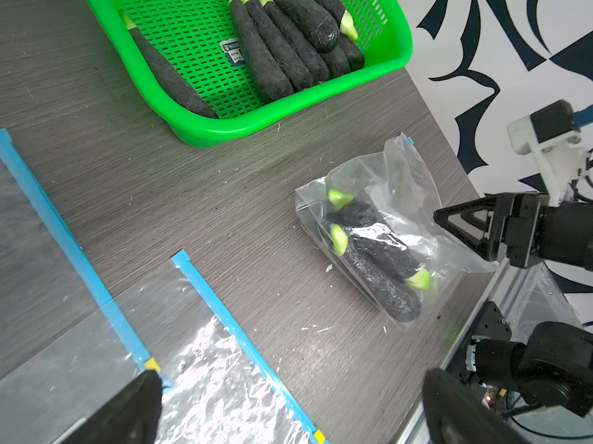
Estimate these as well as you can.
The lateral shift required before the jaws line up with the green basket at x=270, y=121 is 1.5cm to the left.
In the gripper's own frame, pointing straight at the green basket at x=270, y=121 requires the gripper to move up.
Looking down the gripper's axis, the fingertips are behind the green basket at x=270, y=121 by 20.6cm.
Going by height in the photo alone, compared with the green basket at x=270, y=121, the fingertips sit lower.
